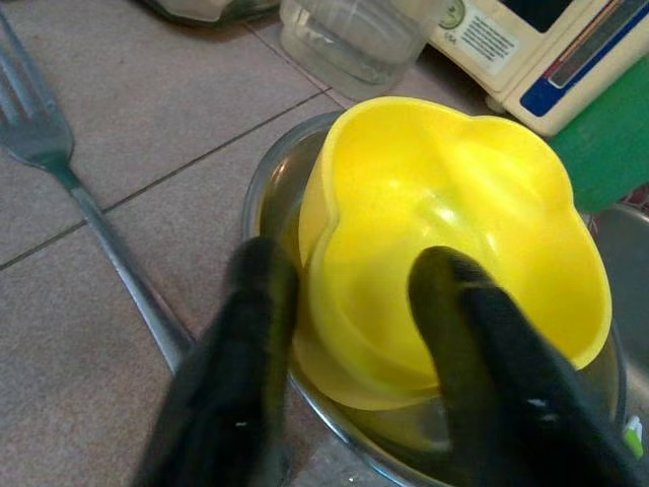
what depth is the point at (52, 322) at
about 12 centimeters
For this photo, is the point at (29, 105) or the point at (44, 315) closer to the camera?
the point at (44, 315)
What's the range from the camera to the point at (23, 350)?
about 12 centimeters
